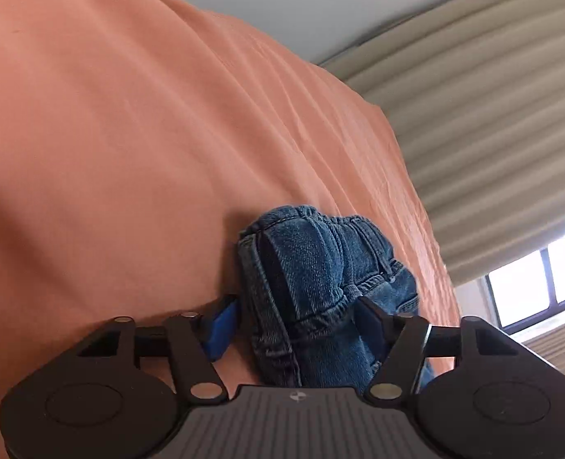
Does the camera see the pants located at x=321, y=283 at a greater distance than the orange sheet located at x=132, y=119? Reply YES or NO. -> YES
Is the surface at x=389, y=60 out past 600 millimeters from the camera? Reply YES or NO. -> YES
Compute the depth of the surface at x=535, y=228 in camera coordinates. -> ~115.1 centimeters
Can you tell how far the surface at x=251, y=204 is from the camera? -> ~14.1 centimeters
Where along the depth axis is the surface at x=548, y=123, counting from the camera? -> ~102.4 centimeters
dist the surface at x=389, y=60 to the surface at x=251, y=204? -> ~148.1 centimeters
